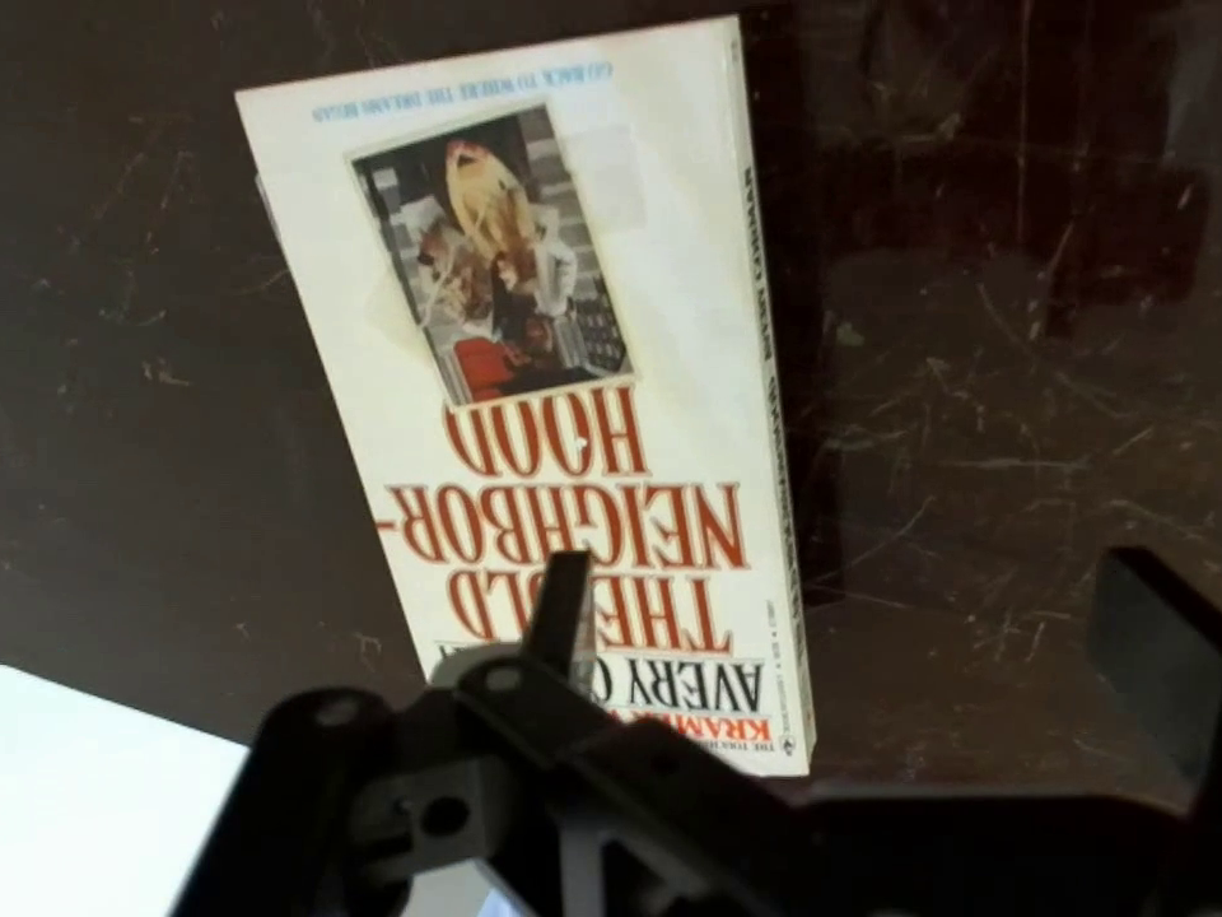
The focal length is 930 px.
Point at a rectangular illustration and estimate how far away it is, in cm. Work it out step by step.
Pixel: (467, 189)
Opposite edges: (449, 129), (532, 392)
Apparent span = √((532 - 449)² + (392 - 129)²) = 276 px
True span ≈ 5.9 cm
Depth = focal length × true span / apparent span = 930 × 5.9 / 276 = 19.9 cm
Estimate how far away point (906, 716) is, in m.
0.283
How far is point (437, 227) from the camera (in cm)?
20.3
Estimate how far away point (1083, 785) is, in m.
0.277
